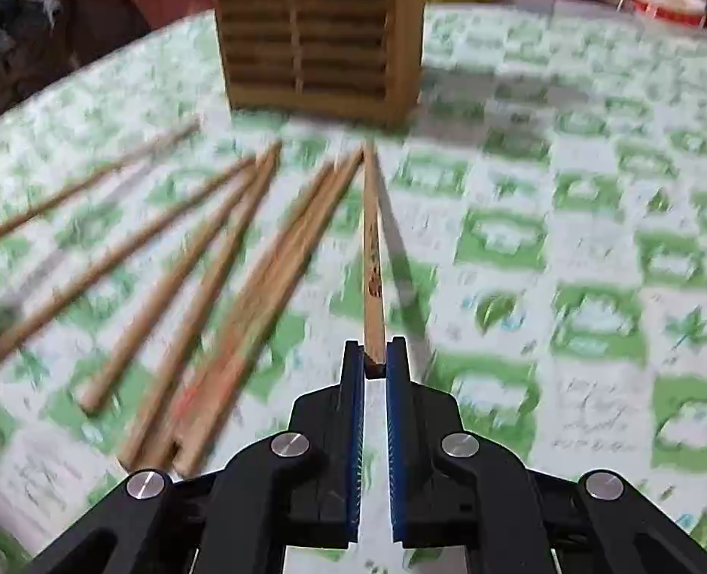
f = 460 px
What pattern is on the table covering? Green and white checks with leafy designs
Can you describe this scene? A black two-fingered gripper is at the end of a thin wooden stick on a table with a patterned cover. More sticks lie spread out to the left, and a slatted wooden object stands at the back. A dark area and part of a red object can be seen near the top corners.
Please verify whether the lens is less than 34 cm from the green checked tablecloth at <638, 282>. yes
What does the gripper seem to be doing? Picking up a wooden stick
